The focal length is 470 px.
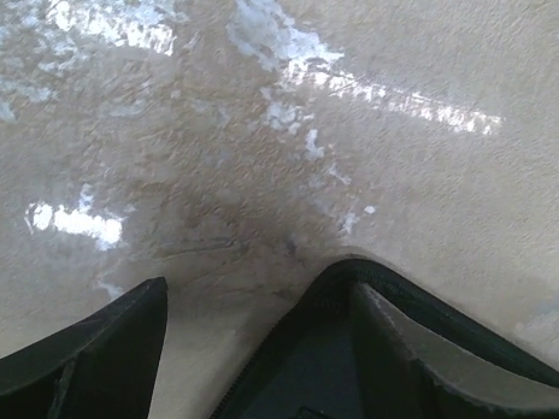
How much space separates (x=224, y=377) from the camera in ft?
0.541

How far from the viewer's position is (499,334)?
170 mm

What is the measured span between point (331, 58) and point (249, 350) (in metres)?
0.100

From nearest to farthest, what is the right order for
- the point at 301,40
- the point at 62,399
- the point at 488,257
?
the point at 62,399 → the point at 301,40 → the point at 488,257

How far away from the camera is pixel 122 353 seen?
107mm

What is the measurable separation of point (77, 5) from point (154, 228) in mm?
67

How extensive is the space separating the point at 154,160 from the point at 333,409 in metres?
0.106

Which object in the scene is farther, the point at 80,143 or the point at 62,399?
the point at 80,143

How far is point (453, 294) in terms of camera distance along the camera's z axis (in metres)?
0.164

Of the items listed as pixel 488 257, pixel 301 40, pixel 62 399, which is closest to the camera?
pixel 62 399

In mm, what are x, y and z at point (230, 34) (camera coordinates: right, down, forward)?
(-14, -50, 135)

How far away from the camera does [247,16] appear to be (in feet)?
0.438

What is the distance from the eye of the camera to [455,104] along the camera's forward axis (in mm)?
146

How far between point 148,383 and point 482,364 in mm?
89

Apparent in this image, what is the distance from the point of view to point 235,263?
0.154 meters

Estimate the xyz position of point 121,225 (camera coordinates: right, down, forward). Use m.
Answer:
(-0.050, 0.005, 0.147)

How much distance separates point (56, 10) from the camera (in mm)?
129

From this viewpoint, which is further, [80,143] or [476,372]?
[80,143]

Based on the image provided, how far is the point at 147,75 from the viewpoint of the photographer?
0.445 feet

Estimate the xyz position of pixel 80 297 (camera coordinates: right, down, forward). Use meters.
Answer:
(-0.065, 0.029, 0.152)

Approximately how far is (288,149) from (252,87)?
22 millimetres

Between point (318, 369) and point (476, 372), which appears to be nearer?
point (476, 372)
